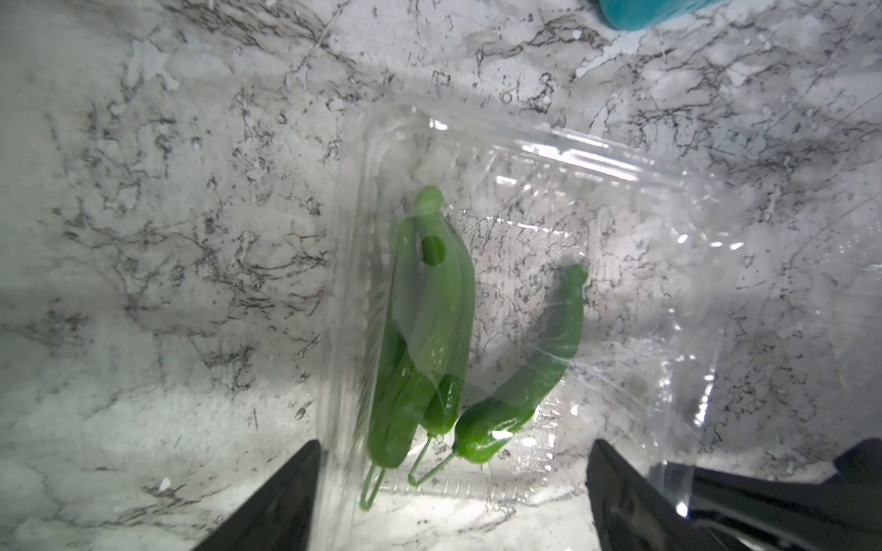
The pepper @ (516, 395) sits 6.8 centimetres from the gripper's fingertips.
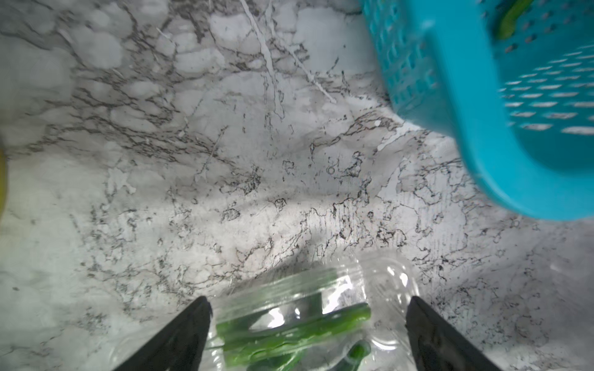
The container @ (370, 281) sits 9.8 centimetres from the gripper's fingertips.
